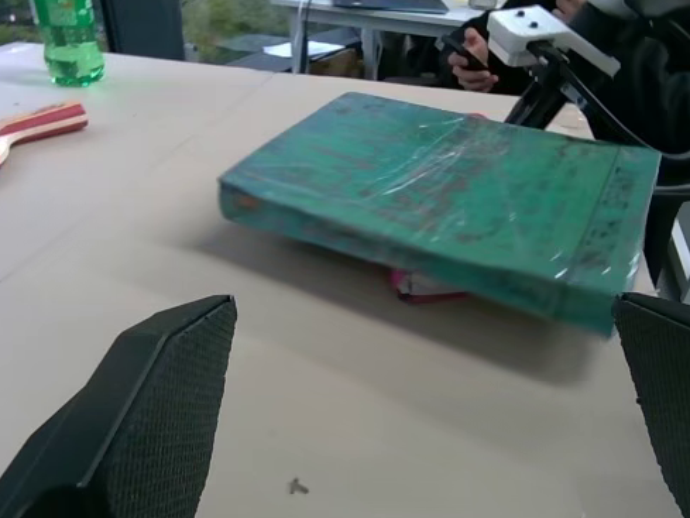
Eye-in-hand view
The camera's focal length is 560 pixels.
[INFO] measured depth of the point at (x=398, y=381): 10.3 in.
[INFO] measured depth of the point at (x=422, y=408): 9.8 in.
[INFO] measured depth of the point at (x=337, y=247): 12.2 in.
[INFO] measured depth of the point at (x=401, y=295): 12.5 in.
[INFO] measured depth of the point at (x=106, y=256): 13.7 in.
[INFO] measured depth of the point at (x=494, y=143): 15.0 in.
